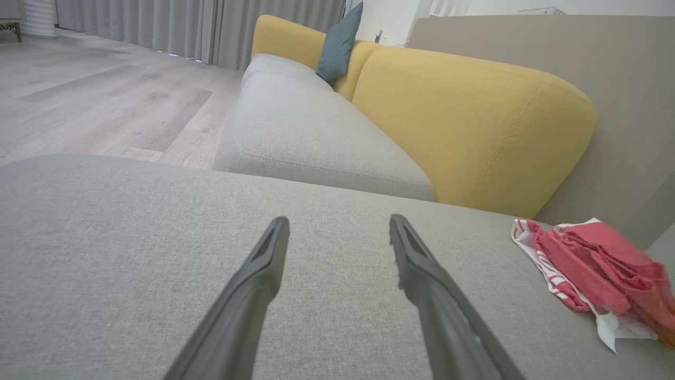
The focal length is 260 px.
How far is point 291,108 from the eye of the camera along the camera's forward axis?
797mm

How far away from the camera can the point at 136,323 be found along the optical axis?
163mm

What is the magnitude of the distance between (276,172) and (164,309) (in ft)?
1.28

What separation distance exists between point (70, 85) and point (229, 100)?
0.93m

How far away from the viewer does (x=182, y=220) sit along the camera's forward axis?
254mm

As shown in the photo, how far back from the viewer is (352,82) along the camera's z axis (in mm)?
1591

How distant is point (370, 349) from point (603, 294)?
0.30m

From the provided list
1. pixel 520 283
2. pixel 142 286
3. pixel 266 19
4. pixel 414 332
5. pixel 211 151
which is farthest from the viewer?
pixel 266 19

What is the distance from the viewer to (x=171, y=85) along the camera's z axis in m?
1.91

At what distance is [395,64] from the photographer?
113.8cm

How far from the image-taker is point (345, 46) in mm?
1631

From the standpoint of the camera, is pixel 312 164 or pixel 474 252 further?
pixel 312 164

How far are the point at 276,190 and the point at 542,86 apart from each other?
2.096 ft

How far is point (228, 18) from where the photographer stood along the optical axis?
291.9 centimetres

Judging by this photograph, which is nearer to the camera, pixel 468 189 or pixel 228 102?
pixel 468 189

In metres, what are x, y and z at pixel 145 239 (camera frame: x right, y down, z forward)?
(-0.168, 0.033, 0.221)

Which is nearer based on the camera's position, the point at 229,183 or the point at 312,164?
the point at 229,183

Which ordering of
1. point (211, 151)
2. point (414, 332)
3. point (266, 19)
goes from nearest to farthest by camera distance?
1. point (414, 332)
2. point (211, 151)
3. point (266, 19)

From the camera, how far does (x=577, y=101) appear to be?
0.59 metres

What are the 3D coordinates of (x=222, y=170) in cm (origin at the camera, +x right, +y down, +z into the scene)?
(-24.7, -6.8, 55.2)

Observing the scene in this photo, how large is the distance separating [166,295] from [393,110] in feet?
3.47

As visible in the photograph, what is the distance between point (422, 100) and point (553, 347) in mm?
824

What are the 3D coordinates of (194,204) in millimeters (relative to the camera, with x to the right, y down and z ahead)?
(-158, 3, 282)
